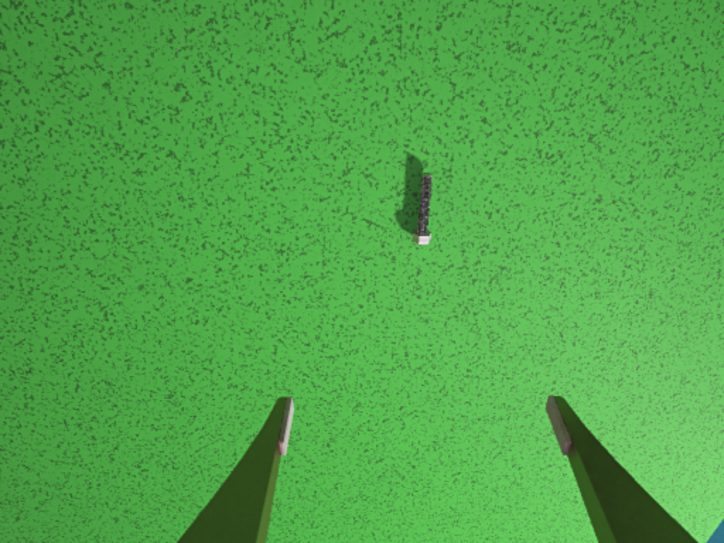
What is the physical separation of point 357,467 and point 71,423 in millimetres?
169

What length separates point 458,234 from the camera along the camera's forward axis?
0.834 feet

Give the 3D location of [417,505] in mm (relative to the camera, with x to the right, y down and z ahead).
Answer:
(39, 163, 365)

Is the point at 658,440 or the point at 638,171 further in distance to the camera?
the point at 658,440

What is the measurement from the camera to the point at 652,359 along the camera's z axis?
318 mm

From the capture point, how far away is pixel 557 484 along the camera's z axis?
0.373 meters

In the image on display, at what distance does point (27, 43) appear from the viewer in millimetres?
190

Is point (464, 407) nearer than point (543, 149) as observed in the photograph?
No

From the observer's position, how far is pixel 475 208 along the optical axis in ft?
0.814

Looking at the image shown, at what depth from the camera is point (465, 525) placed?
38.5 cm

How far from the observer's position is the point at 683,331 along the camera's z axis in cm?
30.9

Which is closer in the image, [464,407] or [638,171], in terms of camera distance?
[638,171]

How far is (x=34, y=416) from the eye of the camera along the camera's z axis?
281 mm

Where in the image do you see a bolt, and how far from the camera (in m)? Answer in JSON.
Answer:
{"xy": [423, 211], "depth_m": 0.239}

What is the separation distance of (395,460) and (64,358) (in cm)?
20.2

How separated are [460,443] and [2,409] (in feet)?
0.860

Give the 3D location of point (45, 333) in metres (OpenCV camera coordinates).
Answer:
(-0.153, 0.030, 0.254)

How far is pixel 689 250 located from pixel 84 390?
0.328 m
